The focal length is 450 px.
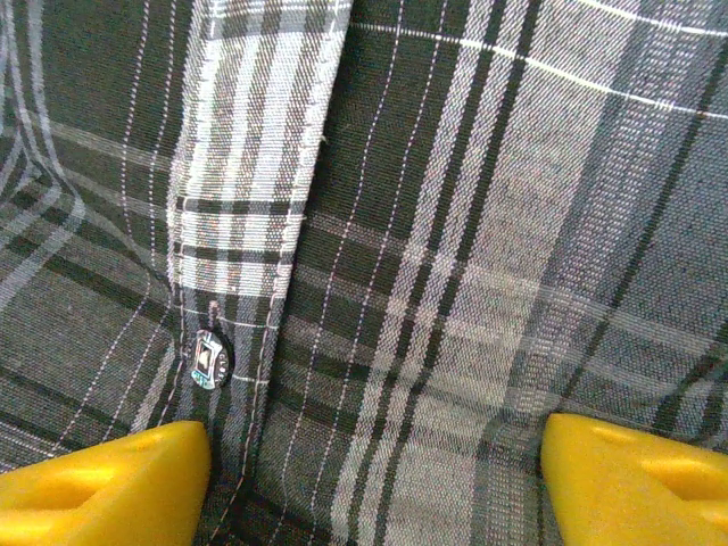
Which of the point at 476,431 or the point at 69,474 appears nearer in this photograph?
the point at 69,474

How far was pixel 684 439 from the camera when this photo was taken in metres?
0.081

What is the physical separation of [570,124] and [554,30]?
0.048 feet

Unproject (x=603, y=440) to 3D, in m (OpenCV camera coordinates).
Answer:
(0.040, 0.027, 0.075)

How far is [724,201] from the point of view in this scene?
0.237 feet

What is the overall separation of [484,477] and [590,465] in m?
0.029

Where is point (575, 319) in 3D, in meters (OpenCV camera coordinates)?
(0.040, 0.008, 0.084)

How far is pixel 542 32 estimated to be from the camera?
0.230ft

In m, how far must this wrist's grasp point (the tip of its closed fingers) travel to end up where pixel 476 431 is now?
0.023

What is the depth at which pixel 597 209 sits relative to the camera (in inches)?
3.01

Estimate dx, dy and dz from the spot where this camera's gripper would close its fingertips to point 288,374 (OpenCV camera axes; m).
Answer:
(-0.019, -0.012, 0.011)

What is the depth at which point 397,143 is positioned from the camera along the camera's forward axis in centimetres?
8.0

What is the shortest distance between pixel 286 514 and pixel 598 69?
107 mm

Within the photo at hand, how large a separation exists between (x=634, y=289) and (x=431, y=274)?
3.6 cm

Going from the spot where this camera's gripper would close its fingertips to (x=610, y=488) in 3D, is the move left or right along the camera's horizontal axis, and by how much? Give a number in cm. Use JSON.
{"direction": "right", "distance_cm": 3.5}

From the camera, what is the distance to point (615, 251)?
78 mm

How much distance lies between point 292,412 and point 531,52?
0.087 meters

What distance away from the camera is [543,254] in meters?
0.081

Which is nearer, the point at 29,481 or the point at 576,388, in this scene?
the point at 29,481

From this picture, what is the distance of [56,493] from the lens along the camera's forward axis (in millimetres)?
70

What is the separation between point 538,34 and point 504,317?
4.9 cm

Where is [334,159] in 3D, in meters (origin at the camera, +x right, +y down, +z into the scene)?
(-0.005, -0.022, 0.085)

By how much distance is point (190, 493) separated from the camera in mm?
86
